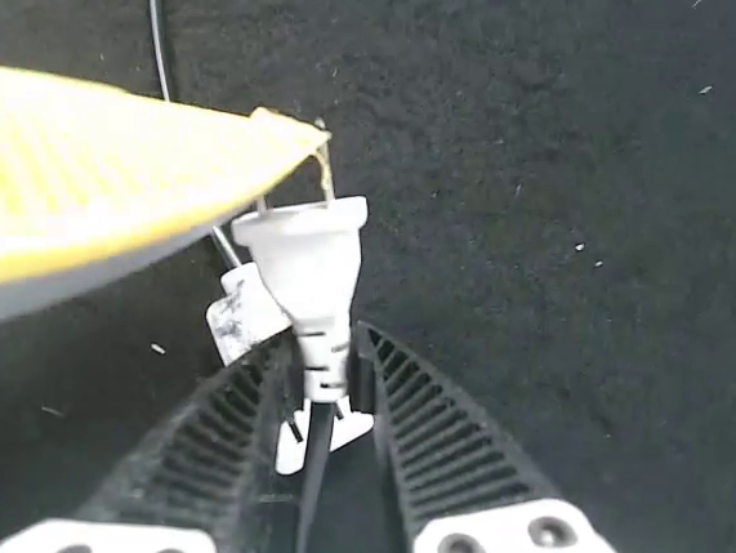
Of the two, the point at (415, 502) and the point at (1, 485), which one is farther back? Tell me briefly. the point at (1, 485)
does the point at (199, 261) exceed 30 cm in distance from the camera no
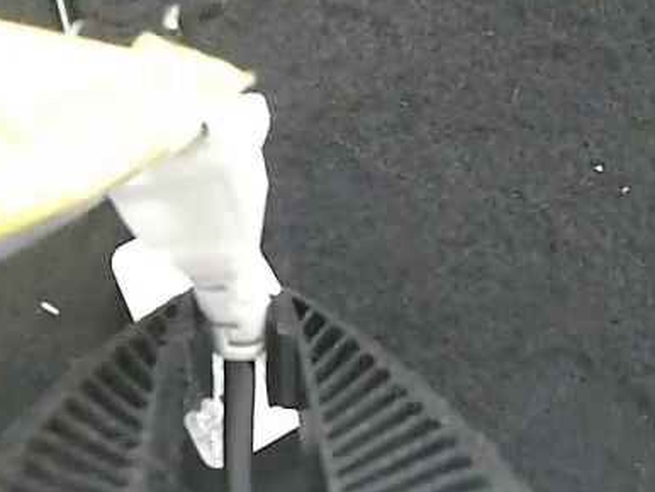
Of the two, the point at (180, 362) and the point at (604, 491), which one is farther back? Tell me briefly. the point at (604, 491)
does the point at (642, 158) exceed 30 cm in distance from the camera no
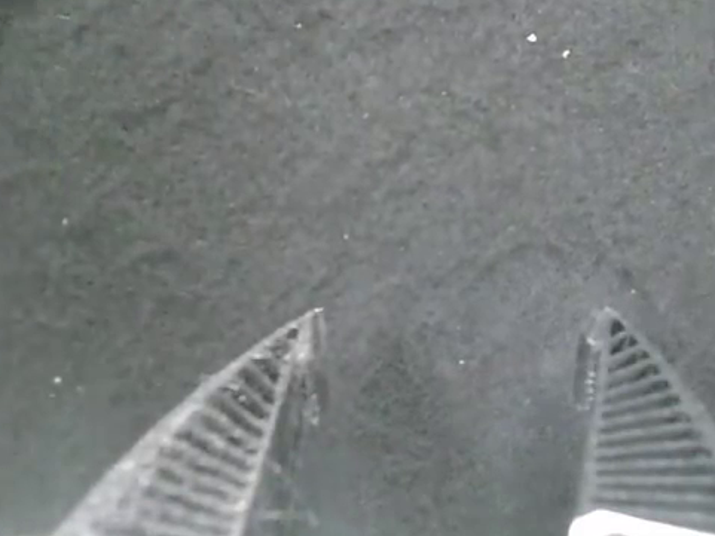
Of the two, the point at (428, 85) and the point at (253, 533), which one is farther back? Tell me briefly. the point at (428, 85)
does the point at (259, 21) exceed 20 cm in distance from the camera no
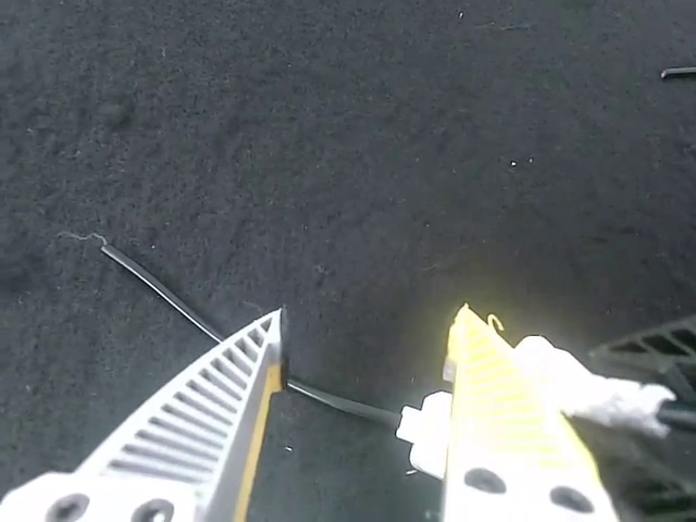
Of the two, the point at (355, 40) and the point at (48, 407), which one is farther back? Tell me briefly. the point at (355, 40)
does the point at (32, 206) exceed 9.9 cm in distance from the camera yes
